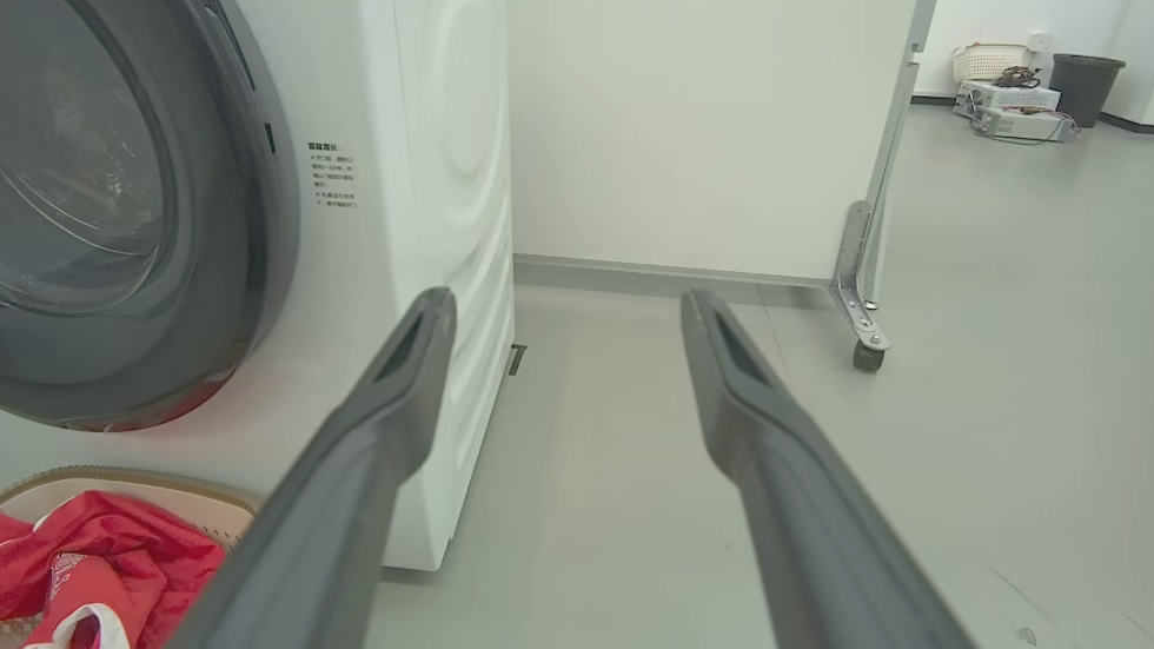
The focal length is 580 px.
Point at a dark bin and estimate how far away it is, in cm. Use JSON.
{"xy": [1087, 81], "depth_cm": 214.7}
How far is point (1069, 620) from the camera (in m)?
0.502
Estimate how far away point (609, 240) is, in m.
1.001
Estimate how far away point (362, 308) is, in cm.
40.6
